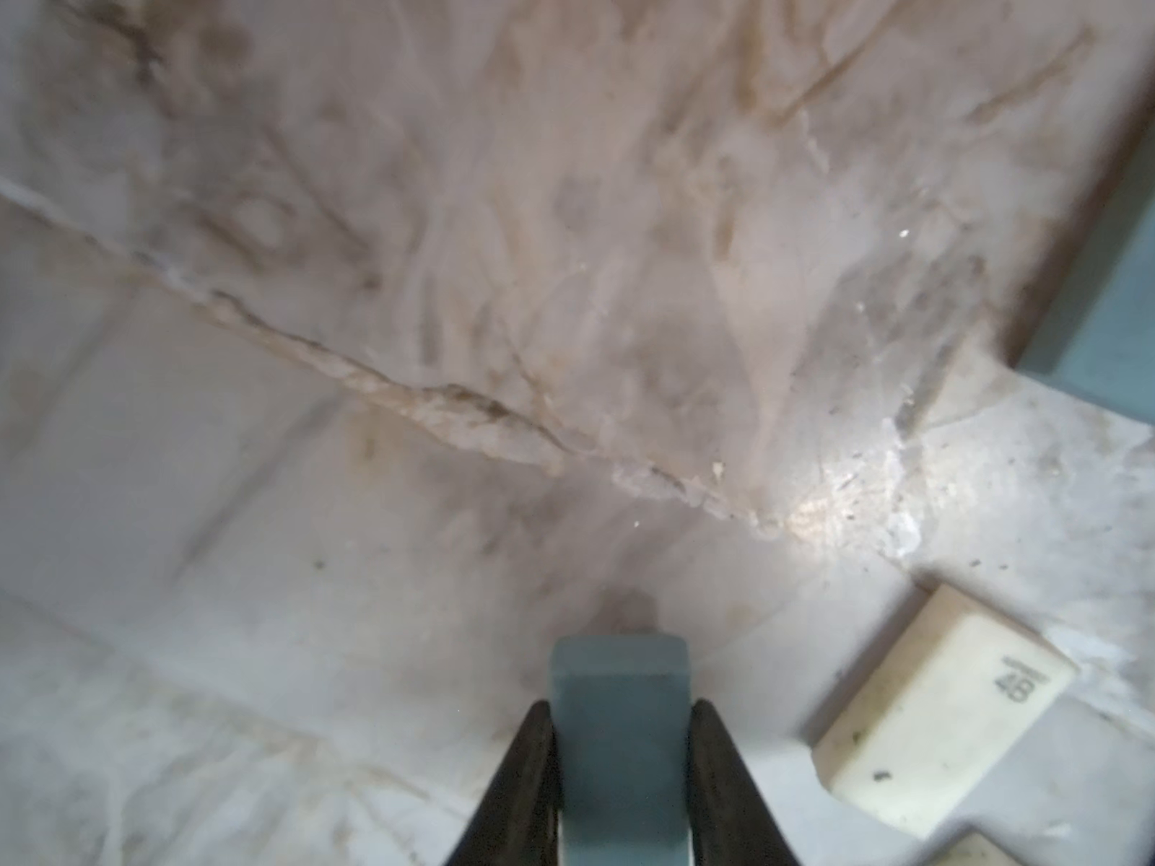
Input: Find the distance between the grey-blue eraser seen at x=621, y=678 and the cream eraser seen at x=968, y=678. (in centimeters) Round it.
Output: Roughly 6 centimeters.
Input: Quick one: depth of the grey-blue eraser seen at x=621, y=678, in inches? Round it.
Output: 3 inches, roughly.
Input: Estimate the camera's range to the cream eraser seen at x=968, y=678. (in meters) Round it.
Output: Close to 0.08 meters.
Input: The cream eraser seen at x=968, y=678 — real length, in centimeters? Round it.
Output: I make the cream eraser seen at x=968, y=678 about 4 centimeters.
